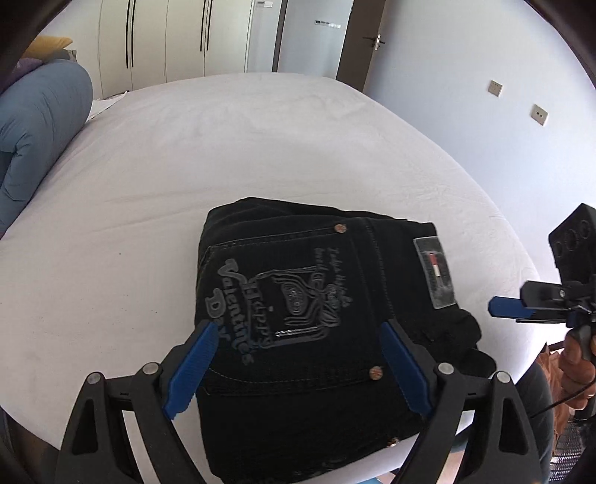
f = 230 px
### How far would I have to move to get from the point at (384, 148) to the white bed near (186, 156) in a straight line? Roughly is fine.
~15 in

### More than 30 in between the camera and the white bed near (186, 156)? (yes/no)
no

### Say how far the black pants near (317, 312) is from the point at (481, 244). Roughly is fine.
~13 in

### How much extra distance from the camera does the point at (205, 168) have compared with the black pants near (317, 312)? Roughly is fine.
~6 in

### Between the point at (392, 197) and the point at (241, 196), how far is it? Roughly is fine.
~9 in

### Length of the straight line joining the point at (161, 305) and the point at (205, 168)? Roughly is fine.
~9 in

